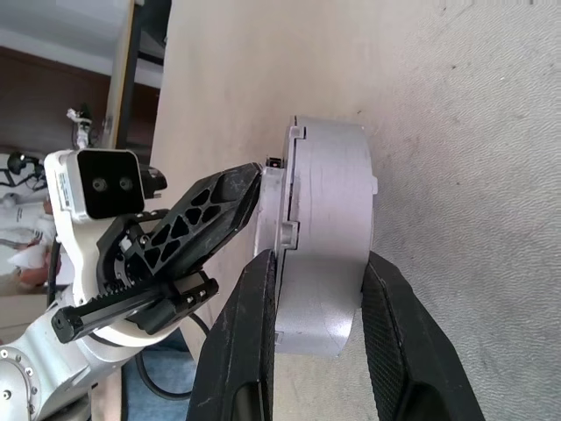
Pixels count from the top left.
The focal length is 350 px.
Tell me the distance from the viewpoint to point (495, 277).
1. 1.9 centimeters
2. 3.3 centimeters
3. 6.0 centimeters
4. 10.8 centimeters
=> 4. 10.8 centimeters
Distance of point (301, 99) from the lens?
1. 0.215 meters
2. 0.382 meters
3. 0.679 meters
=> 1. 0.215 meters
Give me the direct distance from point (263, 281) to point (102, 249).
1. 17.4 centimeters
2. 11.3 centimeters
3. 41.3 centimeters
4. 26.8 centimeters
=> 2. 11.3 centimeters
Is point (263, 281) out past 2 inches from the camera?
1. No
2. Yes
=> 2. Yes
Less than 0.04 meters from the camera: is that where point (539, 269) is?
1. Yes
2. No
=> 2. No
